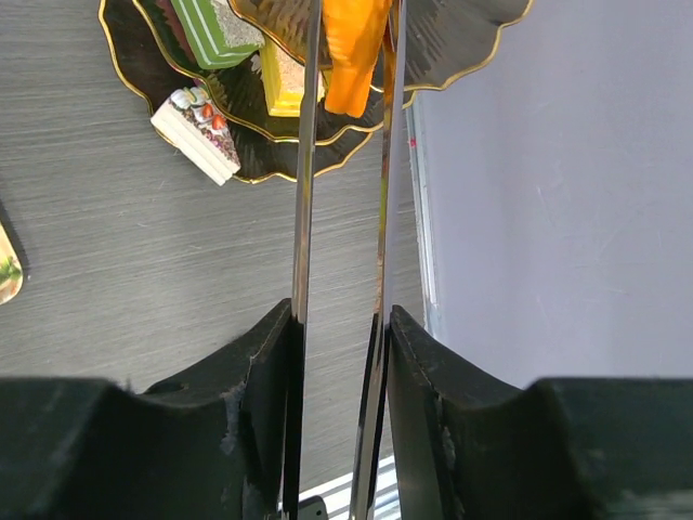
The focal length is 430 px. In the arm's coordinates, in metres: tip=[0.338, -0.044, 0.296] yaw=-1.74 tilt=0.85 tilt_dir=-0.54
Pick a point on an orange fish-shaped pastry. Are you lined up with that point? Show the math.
Orange fish-shaped pastry: at (354, 24)
Where the gripper would land, going straight down: (231, 251)
Error right in the image ~ 0.002 m
Error up in the image ~ 0.095 m
Image right, in the arm's axes = (cos(yaw), sin(yaw)) = (cos(-1.74), sin(-1.74)) = (-0.168, -0.986)
Image up, in the arm's axes = (-sin(yaw), cos(yaw)) = (0.986, -0.168)
Move = error right * image right + error up * image up = 0.002 * (-0.168, -0.986) + 0.095 * (0.986, -0.168) = (0.093, -0.018) m
New position = tip + move = (0.338, -0.044) + (0.093, -0.018) = (0.431, -0.062) m
Distance to move = sqrt(0.093**2 + (-0.018)**2) = 0.095 m
Lined up (within 0.02 m)? 0.095 >= 0.02, so no
